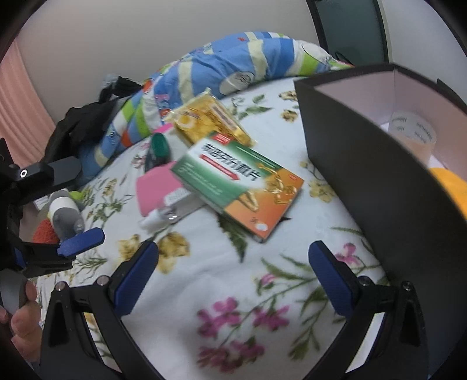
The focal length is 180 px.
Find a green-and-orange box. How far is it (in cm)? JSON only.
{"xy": [239, 184], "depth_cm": 20.1}
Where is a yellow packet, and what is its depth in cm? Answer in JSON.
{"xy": [210, 119], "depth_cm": 29.1}
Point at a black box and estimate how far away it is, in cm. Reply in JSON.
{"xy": [371, 163], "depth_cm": 9.9}
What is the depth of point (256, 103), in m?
0.421
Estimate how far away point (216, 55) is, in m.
0.443
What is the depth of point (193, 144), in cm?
28.3
